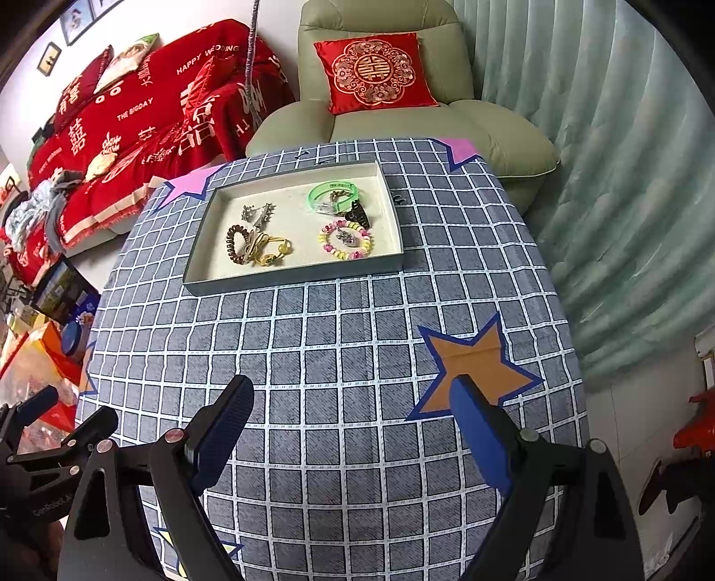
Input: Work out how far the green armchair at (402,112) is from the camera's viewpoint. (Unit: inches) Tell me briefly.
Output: The green armchair at (402,112) sits 30.6 in from the camera.
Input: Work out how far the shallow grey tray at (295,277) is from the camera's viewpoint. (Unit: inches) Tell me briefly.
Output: The shallow grey tray at (295,277) sits 12.8 in from the camera.
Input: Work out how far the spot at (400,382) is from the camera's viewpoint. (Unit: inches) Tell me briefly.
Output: The spot at (400,382) sits 10.7 in from the camera.
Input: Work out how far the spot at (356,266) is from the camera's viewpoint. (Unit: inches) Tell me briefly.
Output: The spot at (356,266) sits 12.5 in from the camera.
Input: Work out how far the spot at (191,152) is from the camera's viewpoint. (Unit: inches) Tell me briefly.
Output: The spot at (191,152) sits 30.4 in from the camera.
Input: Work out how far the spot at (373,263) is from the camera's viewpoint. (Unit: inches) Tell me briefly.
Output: The spot at (373,263) sits 12.4 in from the camera.
